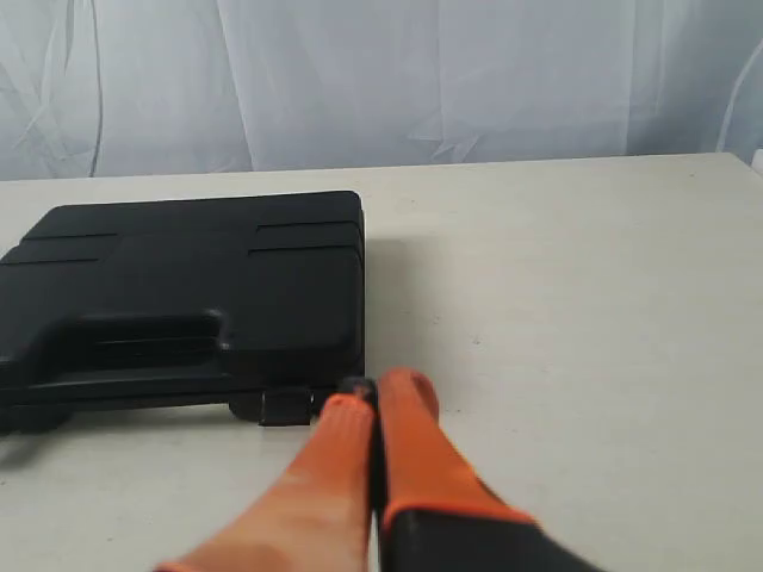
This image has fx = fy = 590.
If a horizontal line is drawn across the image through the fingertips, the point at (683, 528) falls below it.
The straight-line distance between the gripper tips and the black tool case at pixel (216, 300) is 11 in.
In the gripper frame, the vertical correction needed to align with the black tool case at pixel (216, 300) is 3 in down.
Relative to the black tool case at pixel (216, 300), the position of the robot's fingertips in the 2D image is lower.
